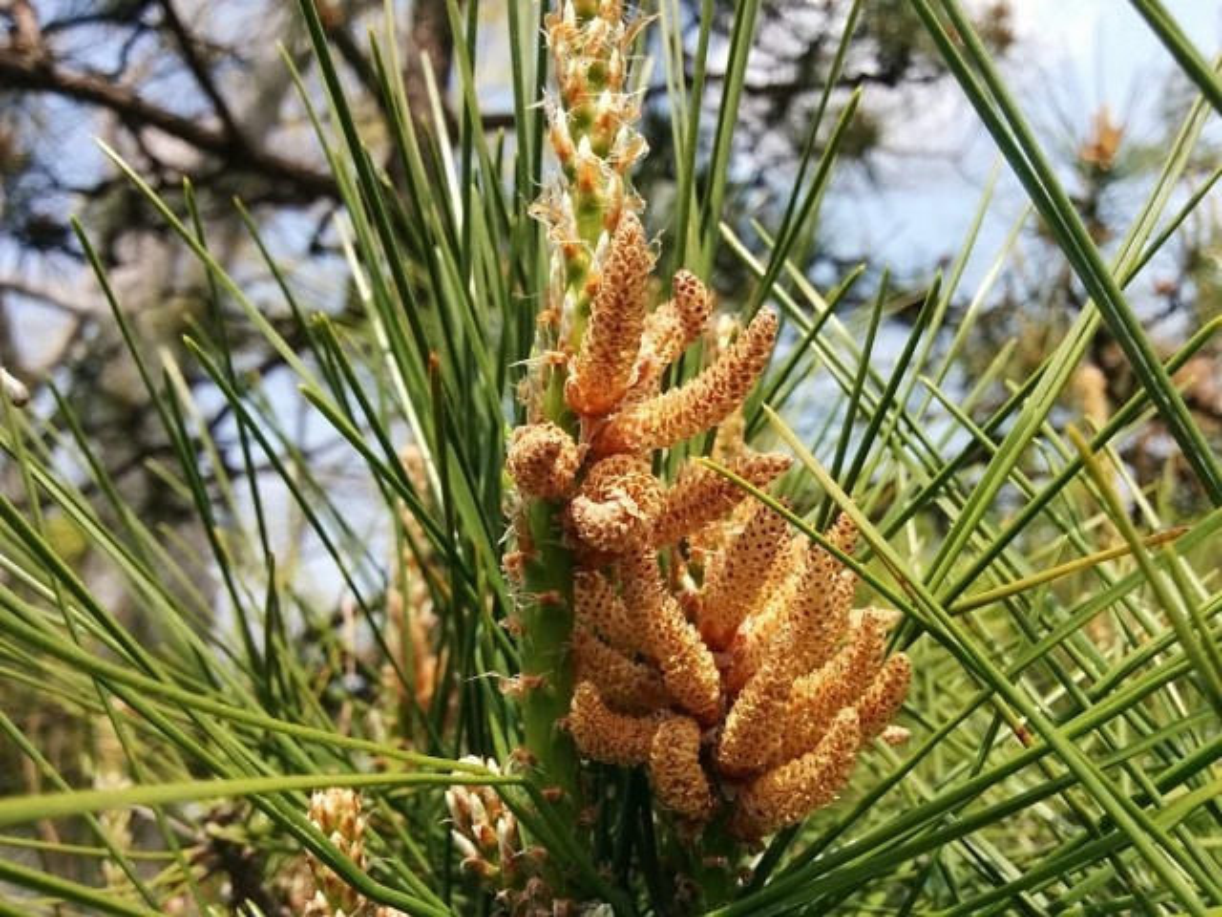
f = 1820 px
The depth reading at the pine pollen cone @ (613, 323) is 0.188m.
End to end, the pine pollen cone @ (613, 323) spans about 0.021m.
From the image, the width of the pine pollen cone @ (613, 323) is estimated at 0.006m.
